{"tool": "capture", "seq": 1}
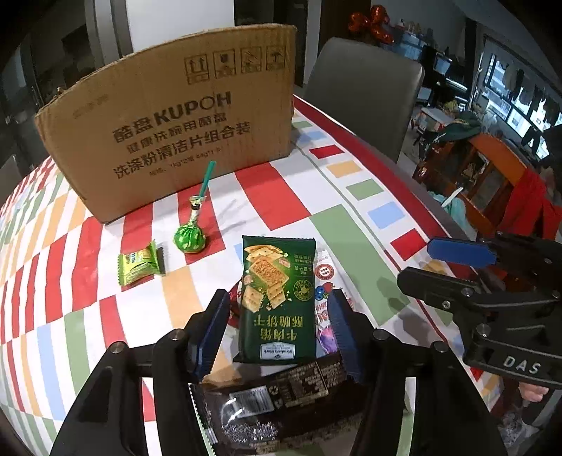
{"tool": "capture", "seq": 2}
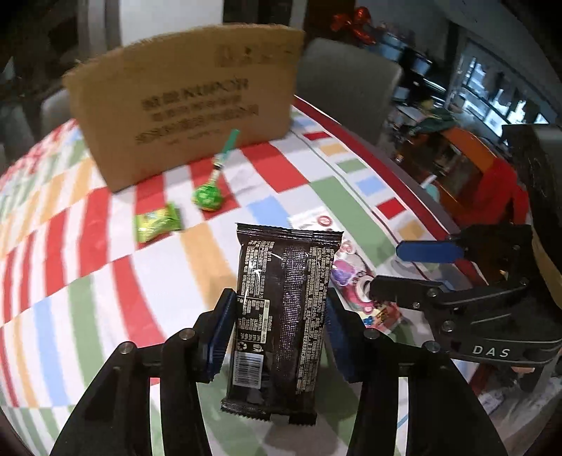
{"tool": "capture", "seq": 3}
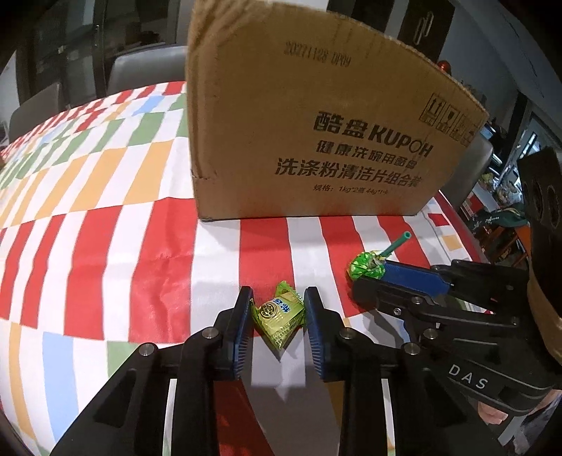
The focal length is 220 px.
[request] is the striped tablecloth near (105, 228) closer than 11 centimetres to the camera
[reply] No
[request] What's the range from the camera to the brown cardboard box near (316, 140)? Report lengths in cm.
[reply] 11.5 centimetres
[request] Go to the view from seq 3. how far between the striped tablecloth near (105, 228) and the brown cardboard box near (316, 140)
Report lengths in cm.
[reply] 17.6 centimetres
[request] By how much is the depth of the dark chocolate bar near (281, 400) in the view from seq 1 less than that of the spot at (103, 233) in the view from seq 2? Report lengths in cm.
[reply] 6.8 centimetres
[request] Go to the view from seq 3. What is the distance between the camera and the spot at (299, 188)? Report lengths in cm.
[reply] 14.8 centimetres
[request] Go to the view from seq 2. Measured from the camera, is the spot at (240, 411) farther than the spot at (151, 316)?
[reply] No
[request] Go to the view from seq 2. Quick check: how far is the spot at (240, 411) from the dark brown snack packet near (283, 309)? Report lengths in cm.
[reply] 6.7 centimetres
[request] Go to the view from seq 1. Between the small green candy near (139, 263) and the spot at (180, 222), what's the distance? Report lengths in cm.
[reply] 5.7 centimetres
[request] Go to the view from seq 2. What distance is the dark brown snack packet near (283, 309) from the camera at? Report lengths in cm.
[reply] 11.2 centimetres
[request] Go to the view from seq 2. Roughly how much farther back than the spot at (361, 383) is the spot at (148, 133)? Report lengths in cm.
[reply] 4.0 centimetres
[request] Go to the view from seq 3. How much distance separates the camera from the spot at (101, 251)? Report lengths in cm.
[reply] 12.7 centimetres
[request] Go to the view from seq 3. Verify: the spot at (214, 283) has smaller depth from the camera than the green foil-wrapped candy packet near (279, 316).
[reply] No
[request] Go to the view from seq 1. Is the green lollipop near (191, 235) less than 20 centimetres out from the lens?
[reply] Yes
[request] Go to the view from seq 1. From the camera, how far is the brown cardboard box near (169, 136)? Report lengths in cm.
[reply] 15.3 centimetres
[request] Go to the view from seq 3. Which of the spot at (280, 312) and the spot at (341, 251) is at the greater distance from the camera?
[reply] The spot at (341, 251)
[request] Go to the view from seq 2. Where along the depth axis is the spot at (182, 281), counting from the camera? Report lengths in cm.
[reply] 15.5 centimetres
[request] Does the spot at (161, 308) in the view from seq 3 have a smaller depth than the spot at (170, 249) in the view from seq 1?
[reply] Yes
